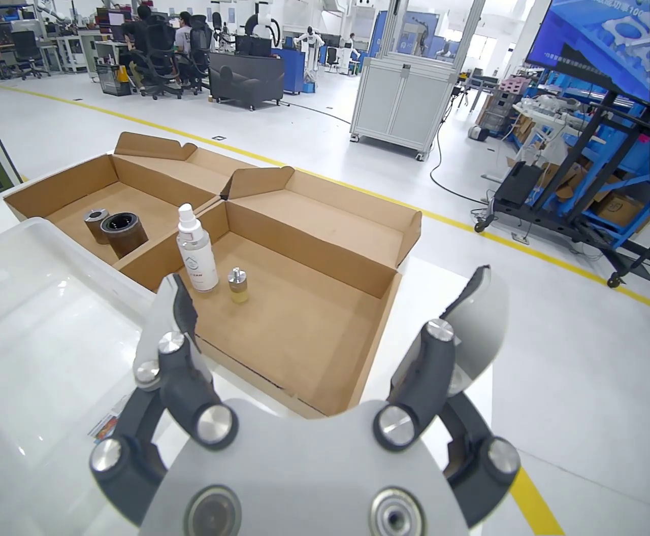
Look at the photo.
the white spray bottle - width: 3.9 centimetres
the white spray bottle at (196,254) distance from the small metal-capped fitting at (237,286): 6.7 centimetres
